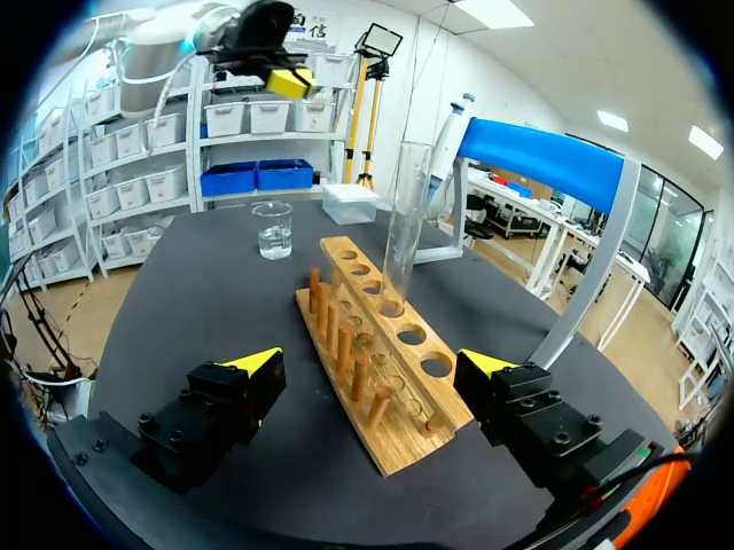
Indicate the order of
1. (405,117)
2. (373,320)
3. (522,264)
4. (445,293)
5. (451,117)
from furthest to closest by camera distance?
(405,117) → (522,264) → (445,293) → (451,117) → (373,320)

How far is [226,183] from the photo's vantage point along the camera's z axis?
55.30 inches

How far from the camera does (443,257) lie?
458 millimetres

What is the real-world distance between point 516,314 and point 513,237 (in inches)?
130.38

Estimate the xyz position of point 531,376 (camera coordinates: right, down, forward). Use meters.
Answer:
(0.054, 0.037, 0.062)

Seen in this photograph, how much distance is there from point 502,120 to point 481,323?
3862 mm

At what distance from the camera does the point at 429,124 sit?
241.2cm

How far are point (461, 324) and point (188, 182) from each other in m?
1.871

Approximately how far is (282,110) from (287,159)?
699mm

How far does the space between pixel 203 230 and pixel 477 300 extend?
578 mm

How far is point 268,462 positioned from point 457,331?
10.26 inches

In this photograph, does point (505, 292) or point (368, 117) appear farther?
point (368, 117)

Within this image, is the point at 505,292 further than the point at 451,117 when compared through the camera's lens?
Yes

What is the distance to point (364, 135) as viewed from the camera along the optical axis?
7.112 ft

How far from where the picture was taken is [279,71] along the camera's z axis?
171mm

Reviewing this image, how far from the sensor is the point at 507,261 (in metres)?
2.359

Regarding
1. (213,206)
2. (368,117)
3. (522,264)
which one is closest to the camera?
(213,206)

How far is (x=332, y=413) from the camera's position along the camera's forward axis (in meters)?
0.186

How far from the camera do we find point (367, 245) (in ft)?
1.550

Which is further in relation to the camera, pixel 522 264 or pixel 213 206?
pixel 522 264

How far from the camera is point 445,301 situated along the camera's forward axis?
13.60 inches

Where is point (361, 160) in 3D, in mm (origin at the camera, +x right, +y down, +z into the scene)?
(-103, -1085, 2291)

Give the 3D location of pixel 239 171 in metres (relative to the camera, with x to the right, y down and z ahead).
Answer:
(-1.135, -0.826, 1.727)
